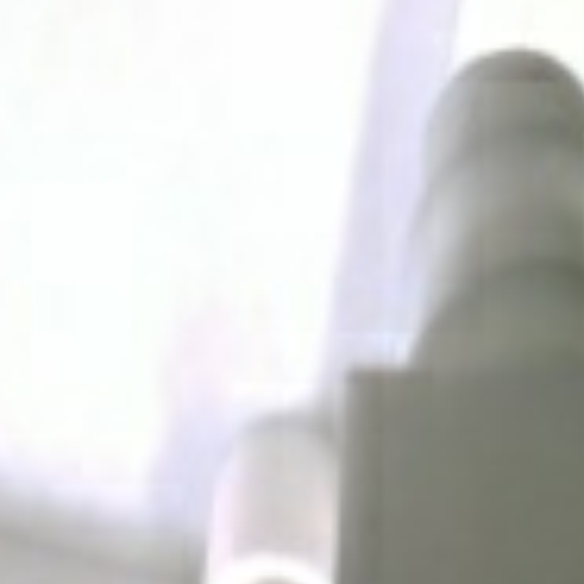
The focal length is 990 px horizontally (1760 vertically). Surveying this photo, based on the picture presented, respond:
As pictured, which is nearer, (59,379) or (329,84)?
(329,84)

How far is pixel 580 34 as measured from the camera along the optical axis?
0.165 meters

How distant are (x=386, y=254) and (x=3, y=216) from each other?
0.258ft

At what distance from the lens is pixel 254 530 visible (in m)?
0.212

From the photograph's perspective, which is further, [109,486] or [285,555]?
[109,486]

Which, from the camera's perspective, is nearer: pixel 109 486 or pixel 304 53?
pixel 304 53

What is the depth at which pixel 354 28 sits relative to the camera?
0.642ft

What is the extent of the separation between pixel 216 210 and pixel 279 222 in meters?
0.013

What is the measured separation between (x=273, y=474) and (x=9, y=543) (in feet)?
0.215

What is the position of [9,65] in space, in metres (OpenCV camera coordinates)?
(-0.054, -0.024, 0.205)

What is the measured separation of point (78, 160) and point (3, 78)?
0.053 feet

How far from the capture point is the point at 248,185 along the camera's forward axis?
0.687ft

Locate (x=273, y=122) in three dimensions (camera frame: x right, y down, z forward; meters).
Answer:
(-0.004, -0.019, 0.204)

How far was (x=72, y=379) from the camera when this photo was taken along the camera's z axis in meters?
0.228

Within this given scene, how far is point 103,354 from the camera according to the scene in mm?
226

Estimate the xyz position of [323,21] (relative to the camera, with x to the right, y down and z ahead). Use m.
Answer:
(0.006, -0.030, 0.196)

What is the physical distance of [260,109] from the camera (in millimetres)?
203

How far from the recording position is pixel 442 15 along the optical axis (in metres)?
0.193

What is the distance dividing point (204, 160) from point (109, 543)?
0.065m

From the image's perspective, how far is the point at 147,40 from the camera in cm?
20.1

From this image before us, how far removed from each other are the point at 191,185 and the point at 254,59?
0.071 feet
